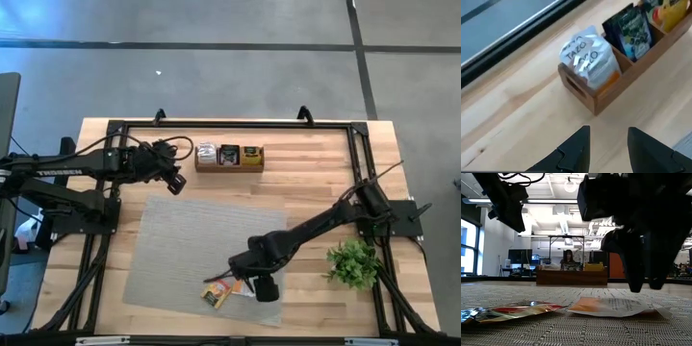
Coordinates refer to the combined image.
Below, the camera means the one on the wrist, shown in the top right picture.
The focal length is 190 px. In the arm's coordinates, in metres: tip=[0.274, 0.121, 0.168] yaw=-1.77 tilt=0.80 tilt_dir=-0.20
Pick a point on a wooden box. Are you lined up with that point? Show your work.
Wooden box: pixel (606, 92)
Spot straight below the gripper: (602, 169)
Error right in the picture ≈ 0.005 m
Error up in the picture ≈ 0.094 m
Picture right, in the arm's axes = (cos(yaw), sin(yaw)) = (cos(-1.77), sin(-1.77)) = (-0.198, -0.980)
Picture up, in the arm's axes = (-sin(yaw), cos(yaw)) = (0.980, -0.198)
Move = error right · picture right + error up · picture up = 0.005 · (-0.198, -0.980) + 0.094 · (0.980, -0.198) = (0.091, -0.024) m
New position = tip + move = (0.274, 0.121) + (0.091, -0.024) = (0.365, 0.097) m
Length of the move = √(0.091² + (-0.024)²) = 0.094 m
Lined up (within 0.02 m)? 0.094 ≥ 0.02, so no
